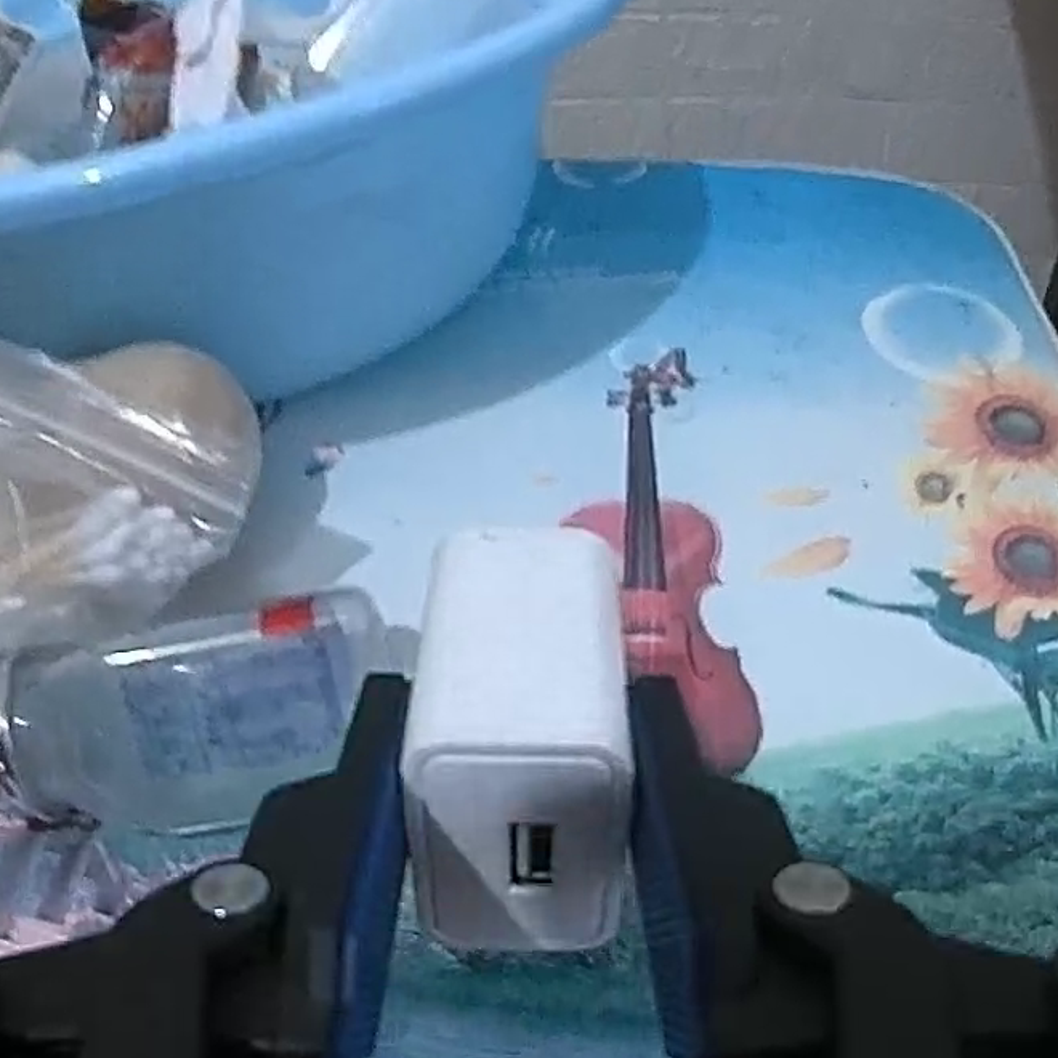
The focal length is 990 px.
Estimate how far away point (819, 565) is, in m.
0.21
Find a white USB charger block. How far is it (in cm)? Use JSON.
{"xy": [521, 760], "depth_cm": 10.3}
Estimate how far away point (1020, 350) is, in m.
0.26
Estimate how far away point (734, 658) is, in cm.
19.2
